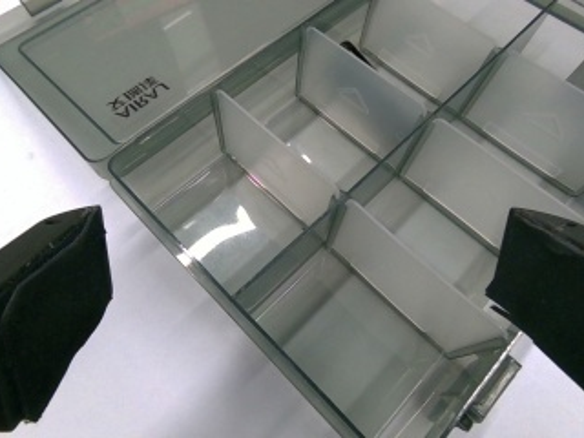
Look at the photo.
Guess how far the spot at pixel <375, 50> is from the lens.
20.9 centimetres

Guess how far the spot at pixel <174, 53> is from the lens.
21.0 centimetres

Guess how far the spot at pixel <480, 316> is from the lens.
11.5 centimetres

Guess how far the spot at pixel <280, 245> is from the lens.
16.6 centimetres

